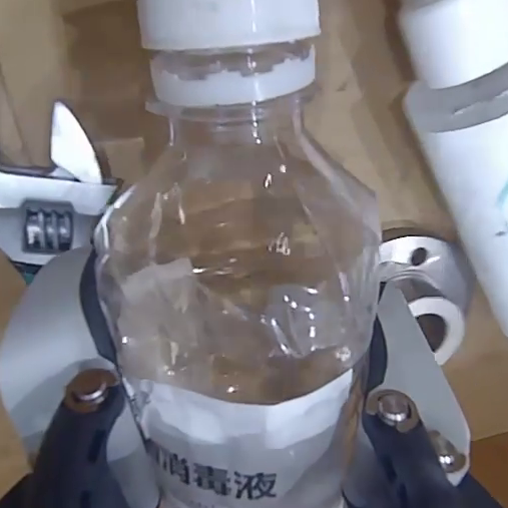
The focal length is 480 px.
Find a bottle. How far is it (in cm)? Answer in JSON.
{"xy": [237, 283], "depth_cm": 8.9}
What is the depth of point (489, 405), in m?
0.206
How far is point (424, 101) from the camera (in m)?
0.122
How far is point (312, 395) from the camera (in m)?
0.097
